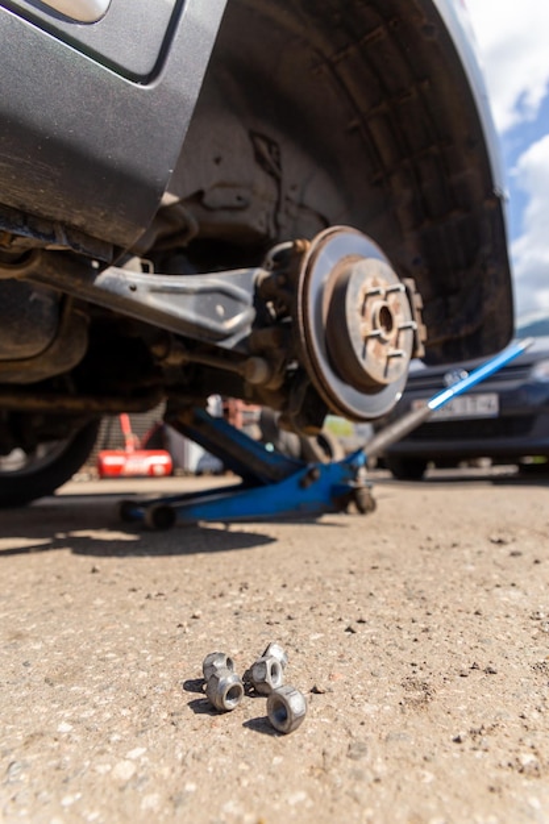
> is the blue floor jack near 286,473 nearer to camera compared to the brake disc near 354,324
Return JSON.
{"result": false}
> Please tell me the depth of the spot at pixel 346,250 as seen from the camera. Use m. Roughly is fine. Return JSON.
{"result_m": 1.21}
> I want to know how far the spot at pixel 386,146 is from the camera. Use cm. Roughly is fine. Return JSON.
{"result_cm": 133}
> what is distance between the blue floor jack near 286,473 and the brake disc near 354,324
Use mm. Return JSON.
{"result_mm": 497}
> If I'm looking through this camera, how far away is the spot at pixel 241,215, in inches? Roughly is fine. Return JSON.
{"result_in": 49}
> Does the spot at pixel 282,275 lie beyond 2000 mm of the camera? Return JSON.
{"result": false}
